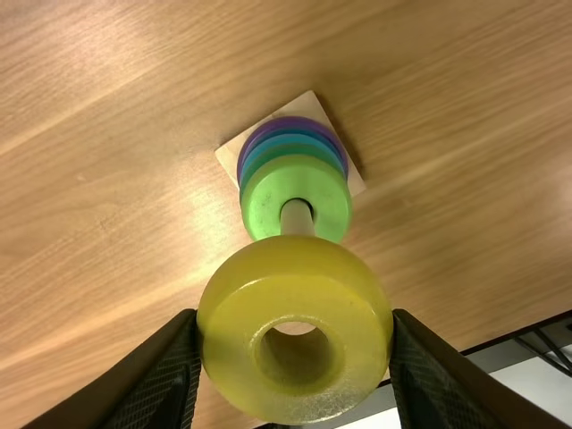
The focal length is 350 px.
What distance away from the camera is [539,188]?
286 millimetres

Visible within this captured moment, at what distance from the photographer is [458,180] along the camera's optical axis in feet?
0.929

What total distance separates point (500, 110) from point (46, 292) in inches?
16.21

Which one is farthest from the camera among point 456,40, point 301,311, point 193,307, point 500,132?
point 193,307

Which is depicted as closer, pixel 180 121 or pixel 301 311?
pixel 301 311

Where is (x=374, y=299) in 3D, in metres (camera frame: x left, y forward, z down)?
(-0.020, 0.081, 0.020)

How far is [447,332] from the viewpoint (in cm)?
32.9

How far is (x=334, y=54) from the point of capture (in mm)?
253

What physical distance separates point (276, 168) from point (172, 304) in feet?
0.699

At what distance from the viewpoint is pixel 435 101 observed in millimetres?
264

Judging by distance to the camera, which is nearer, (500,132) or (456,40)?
(456,40)

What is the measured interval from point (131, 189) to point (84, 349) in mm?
171

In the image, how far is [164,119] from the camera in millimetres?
266

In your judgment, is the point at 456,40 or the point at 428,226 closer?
the point at 456,40

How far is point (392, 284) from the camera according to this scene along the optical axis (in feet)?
1.024

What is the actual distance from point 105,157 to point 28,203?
79 millimetres

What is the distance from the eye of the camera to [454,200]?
289mm

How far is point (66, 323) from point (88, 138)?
0.175 metres

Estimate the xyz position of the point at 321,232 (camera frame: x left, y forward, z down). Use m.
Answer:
(-0.015, 0.167, 0.010)

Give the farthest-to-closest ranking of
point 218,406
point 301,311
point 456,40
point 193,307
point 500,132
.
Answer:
point 218,406 > point 193,307 > point 500,132 > point 456,40 > point 301,311

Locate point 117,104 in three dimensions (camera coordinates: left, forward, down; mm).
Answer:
(129, 262, -82)

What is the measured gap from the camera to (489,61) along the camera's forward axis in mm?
255

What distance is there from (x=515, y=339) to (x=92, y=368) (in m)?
0.417
